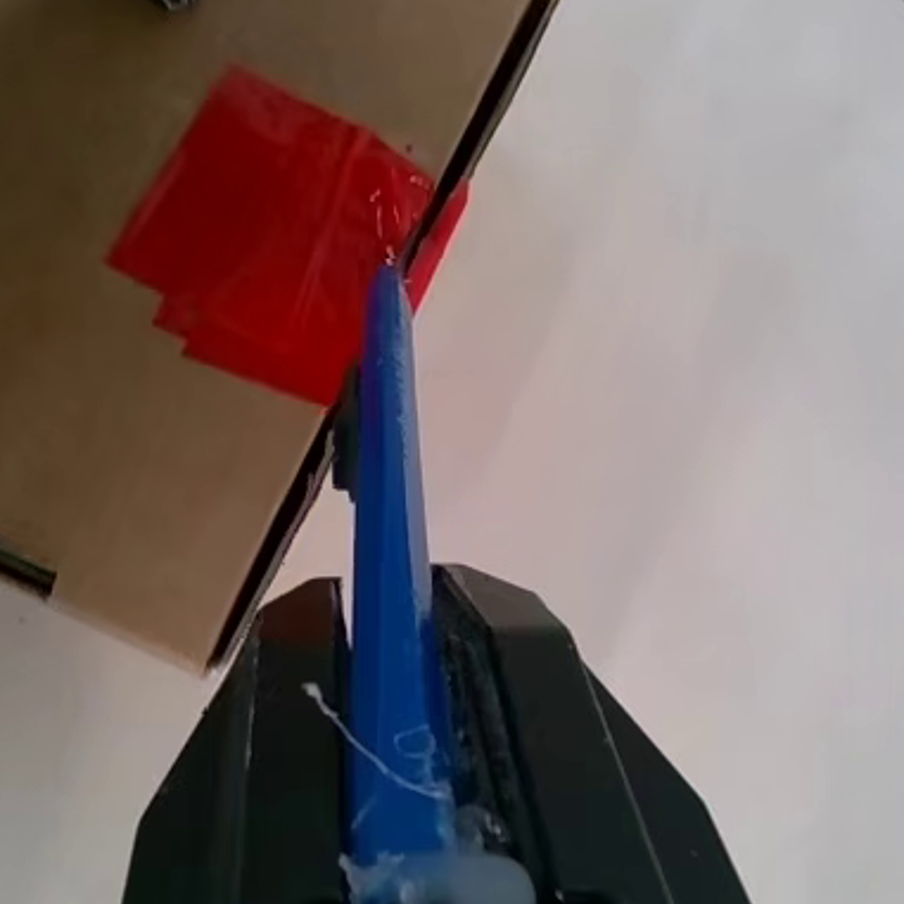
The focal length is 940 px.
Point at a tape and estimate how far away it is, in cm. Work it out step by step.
Location: (274, 231)
Opposite edges: (155, 183), (369, 287)
Apparent size = sqrt((369 - 155)^2 + (287 - 183)^2) = 238 px
True size ≈ 3.6 cm
Distance = focal length * true size / apparent size = 940 * 3.6 / 238 = 14.2 cm
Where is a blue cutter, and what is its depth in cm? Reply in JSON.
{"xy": [390, 489], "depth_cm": 9.0}
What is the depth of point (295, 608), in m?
0.081
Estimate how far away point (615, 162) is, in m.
0.237
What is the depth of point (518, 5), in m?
0.158
